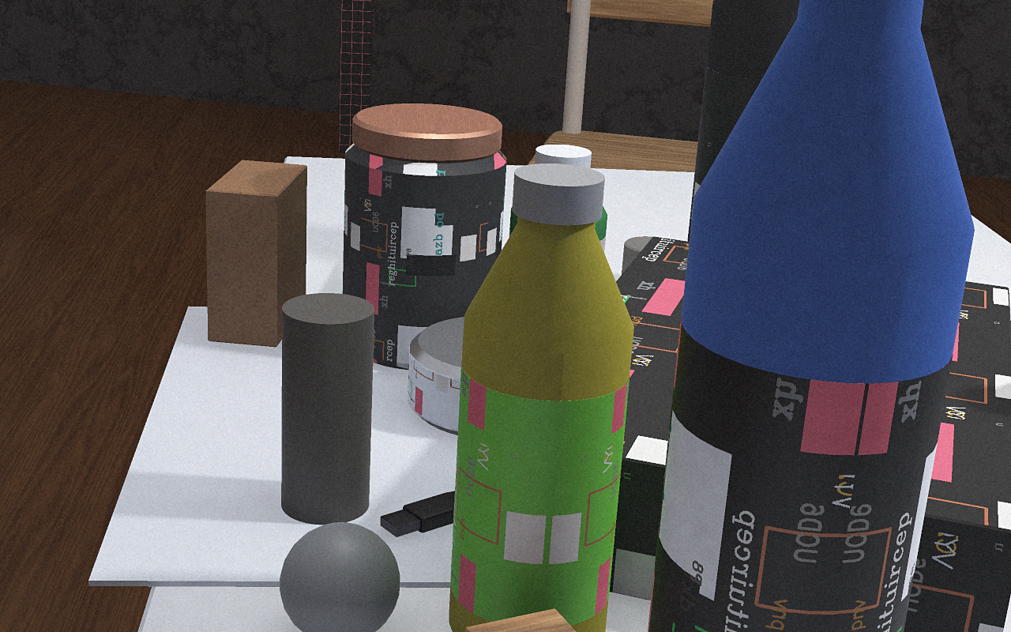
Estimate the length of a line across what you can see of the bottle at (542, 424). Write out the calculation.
True span ≈ 15.4 cm
Endpoints: (532, 612), (557, 164)
Span in the image = √((557 - 532)² + (612 - 164)²) = 449 px
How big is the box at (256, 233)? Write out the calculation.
True span ≈ 10.4 cm
Endpoints: (256, 161), (256, 344)
Span in the image = 344 - 161 = 183 px
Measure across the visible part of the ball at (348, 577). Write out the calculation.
True span ≈ 4.2 cm
Endpoints: (280, 577), (400, 577)
Span in the image = 400 - 280 = 120 px
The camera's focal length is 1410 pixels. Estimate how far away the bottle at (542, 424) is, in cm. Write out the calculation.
Depth = focal length × true span / span in the image = 1410 × 15.4 / 449 = 48.4 cm
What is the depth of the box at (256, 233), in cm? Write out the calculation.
Depth = focal length × true span / span in the image = 1410 × 10.4 / 183 = 80.1 cm
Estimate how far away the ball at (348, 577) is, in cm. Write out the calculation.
Depth = focal length × true span / span in the image = 1410 × 4.2 / 120 = 49.4 cm
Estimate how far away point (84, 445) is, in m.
2.064
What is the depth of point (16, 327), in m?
2.491
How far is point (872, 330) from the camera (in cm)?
36.3
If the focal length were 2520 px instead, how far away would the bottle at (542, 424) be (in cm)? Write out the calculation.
Depth = focal length × true span / span in the image = 2520 × 15.4 / 449 = 86.4 cm
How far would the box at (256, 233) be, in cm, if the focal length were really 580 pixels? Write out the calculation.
Depth = focal length × true span / span in the image = 580 × 10.4 / 183 = 33.0 cm
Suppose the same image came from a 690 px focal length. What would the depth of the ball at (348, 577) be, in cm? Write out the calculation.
Depth = focal length × true span / span in the image = 690 × 4.2 / 120 = 24.1 cm
